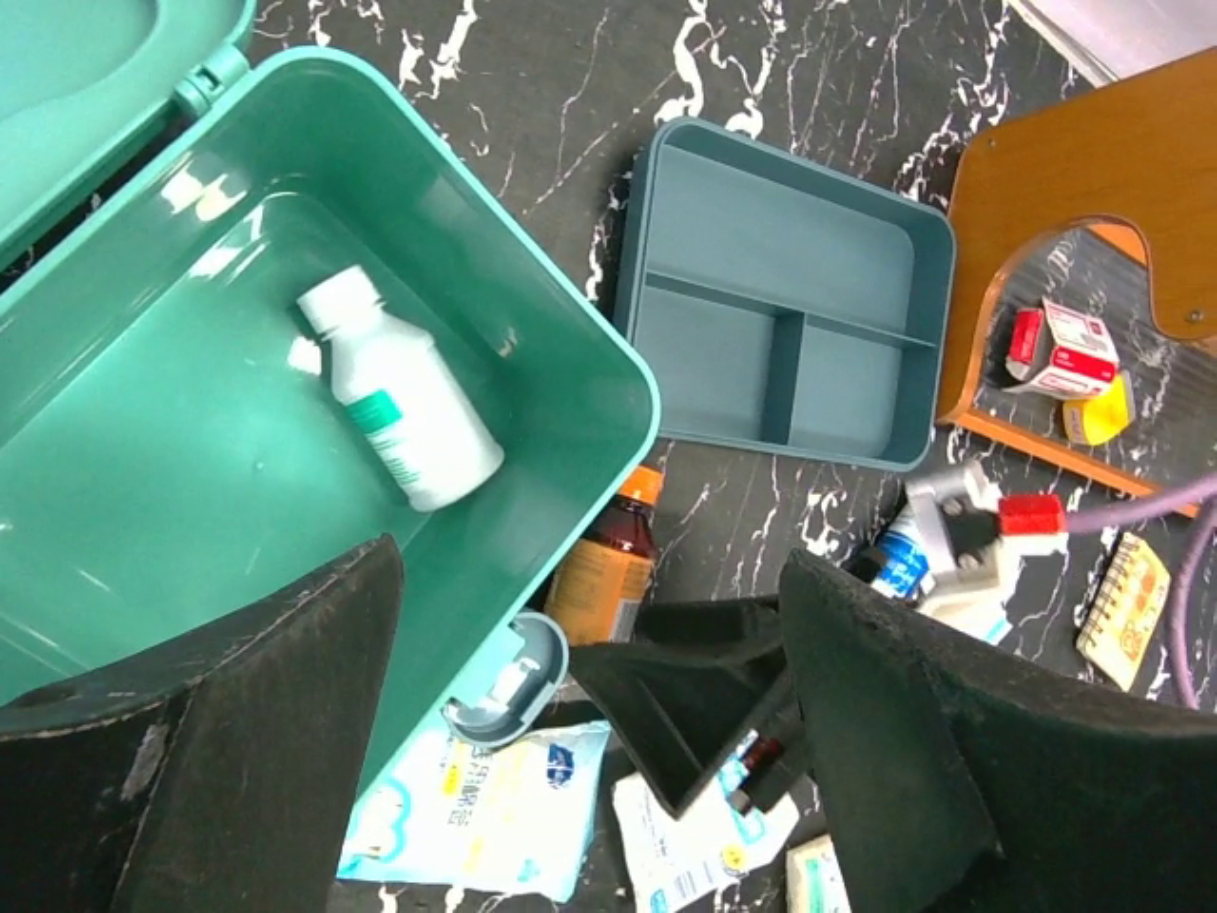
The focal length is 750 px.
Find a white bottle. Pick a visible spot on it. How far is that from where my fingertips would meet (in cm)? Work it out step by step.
Where the fingertips would meet: pixel (585, 556), depth: about 14.9 cm
White bottle: pixel (390, 379), depth: about 29.2 cm
Ahead = object depth - fingertip depth = 29.2 - 14.9 = 14.3 cm
Right of the fingertips: about -7.8 cm
Down from the fingertips: about -5.1 cm
Total distance = sqrt(ahead^2 + right^2 + down^2) = sqrt(14.3^2 + (-7.8)^2 + (-5.1)^2) = 17.1 cm
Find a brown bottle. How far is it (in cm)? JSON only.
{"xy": [601, 581], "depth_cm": 34.0}
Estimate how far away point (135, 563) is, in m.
0.294
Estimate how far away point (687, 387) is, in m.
0.399
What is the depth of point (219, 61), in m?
0.183
